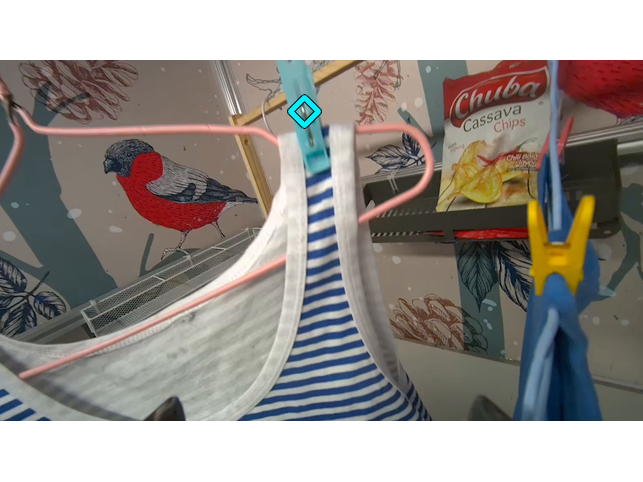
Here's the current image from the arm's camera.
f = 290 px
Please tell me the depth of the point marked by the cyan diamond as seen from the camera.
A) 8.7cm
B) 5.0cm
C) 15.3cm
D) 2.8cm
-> C
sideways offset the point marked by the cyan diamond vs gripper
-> Left 1.2cm
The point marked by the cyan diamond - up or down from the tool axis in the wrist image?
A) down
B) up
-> B
